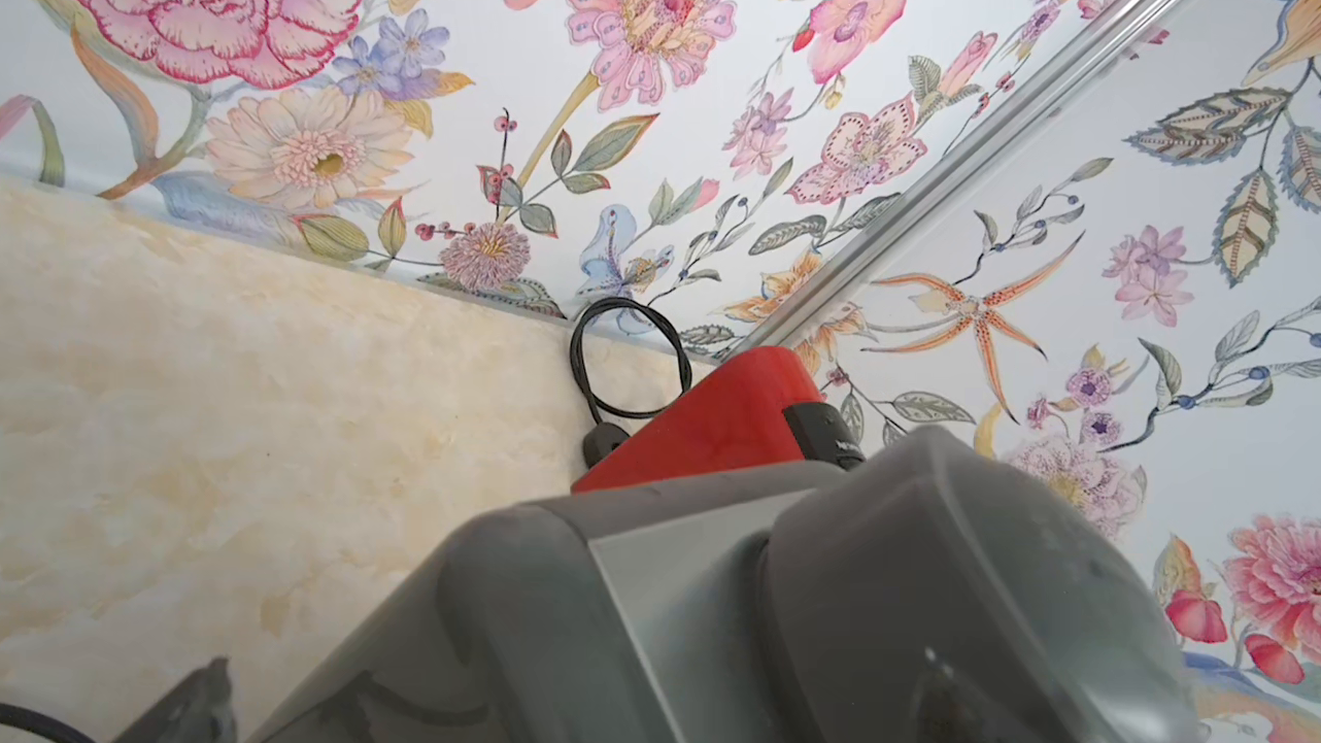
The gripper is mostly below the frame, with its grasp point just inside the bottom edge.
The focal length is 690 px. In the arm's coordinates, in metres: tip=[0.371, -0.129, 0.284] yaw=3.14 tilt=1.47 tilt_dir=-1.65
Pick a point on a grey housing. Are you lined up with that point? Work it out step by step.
Grey housing: pixel (562, 731)
Where the gripper would land if it went straight down: (537, 737)
Error right in the picture: about 0.003 m
Error up in the picture: about 0.001 m
Picture right, in the arm's axes = (cos(yaw), sin(yaw)) = (cos(3.14), sin(3.14)) = (-1.000, 0.002)
Picture up, in the arm's axes = (-sin(yaw), cos(yaw)) = (-0.002, -1.000)
Move = error right * picture right + error up * picture up = 0.003 * (-1.000, 0.002) + 0.001 * (-0.002, -1.000) = (-0.003, -0.001) m
Target = tip + move = (0.371, -0.129) + (-0.003, -0.001) = (0.368, -0.130) m
Distance to move = sqrt((-0.003)^2 + (-0.001)^2) = 0.003 m
Lined up (within 0.02 m)? 0.003 < 0.02, so yes
